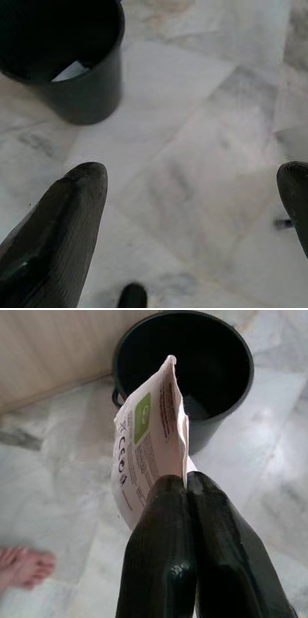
Input: Which is closer: pixel <298, 337>, the white printed packet located at <147, 437>? Return JSON.
Output: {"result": "white printed packet located at <147, 437>"}
Input: Along the viewing direction, how far away is pixel <2, 433>? [inches] Return JSON.
Output: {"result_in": 33.6}
Input: Where along the depth axis is pixel <29, 440>, counting from the camera? [inches] Return JSON.
Output: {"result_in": 32.8}
Input: Which is nearest the camera out of pixel <27, 436> and pixel <217, 524>? Return JSON.
Output: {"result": "pixel <217, 524>"}
